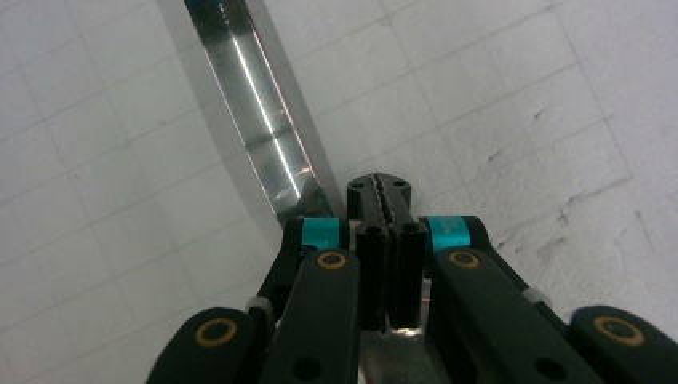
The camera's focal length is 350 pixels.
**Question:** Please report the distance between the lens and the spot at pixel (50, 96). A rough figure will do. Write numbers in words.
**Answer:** Twelve centimetres

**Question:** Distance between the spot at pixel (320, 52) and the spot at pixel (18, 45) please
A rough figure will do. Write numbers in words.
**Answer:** Ten centimetres

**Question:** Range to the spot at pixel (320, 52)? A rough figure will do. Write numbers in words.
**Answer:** Eleven centimetres

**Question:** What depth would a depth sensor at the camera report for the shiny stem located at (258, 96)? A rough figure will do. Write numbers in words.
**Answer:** Eleven centimetres

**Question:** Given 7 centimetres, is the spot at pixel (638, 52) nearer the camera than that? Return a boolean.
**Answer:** False

